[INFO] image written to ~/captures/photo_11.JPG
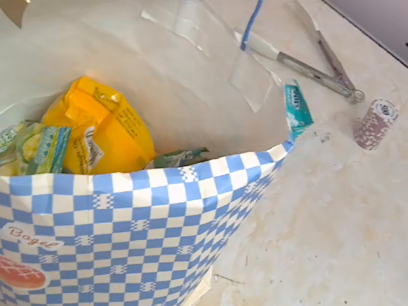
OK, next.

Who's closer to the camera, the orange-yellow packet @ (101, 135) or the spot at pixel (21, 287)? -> It looks like the spot at pixel (21, 287) is nearer.
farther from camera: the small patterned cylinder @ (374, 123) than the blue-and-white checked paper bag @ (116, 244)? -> yes
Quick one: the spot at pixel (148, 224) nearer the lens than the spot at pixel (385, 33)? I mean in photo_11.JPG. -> yes
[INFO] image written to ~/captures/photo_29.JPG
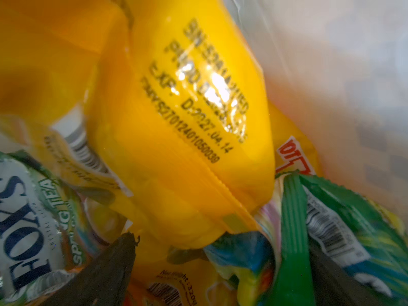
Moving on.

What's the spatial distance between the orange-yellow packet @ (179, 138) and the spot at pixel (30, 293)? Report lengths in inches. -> Around 5 inches.
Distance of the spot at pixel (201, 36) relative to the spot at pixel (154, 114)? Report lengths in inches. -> About 1 inch, straight-line.
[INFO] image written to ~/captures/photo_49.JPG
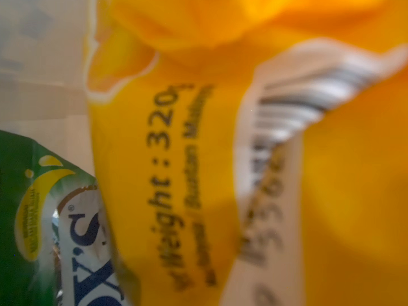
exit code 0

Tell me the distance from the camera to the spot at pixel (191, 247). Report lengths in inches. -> It's roughly 4 inches from the lens.
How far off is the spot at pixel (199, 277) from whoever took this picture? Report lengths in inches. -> 4 inches or so.
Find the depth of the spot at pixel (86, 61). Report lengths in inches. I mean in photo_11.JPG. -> That's 19 inches.
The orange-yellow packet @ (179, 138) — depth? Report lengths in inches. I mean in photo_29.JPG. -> Somewhere near 2 inches.
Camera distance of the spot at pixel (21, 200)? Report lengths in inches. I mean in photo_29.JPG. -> 5 inches from the camera.
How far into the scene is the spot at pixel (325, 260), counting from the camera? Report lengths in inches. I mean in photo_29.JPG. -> Close to 3 inches.
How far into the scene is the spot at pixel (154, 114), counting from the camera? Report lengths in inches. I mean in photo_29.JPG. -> Its depth is about 2 inches.
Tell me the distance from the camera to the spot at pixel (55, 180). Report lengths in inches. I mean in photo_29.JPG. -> Its depth is about 5 inches.
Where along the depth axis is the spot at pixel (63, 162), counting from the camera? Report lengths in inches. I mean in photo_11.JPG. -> It's 18 inches away.
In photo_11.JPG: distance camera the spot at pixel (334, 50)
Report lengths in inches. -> Roughly 31 inches.
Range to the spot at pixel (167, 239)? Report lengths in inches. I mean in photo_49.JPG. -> I'd say 4 inches.
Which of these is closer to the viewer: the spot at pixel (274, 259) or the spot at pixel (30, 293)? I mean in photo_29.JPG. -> I'd say the spot at pixel (274, 259).
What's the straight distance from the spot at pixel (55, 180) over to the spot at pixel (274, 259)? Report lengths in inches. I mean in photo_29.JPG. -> Close to 6 inches.
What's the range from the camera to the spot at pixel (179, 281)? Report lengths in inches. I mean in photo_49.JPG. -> The depth is 4 inches.
